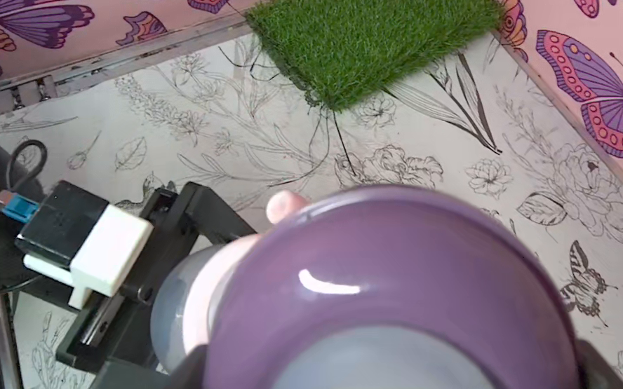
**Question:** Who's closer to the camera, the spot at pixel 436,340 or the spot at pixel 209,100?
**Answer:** spot at pixel 436,340

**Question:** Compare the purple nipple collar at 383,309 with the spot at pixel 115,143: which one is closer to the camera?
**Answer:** purple nipple collar at 383,309

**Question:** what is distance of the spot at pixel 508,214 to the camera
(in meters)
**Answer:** 0.592

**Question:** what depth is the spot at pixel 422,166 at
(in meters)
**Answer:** 0.620

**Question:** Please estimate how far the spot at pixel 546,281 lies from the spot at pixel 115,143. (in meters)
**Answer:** 0.627

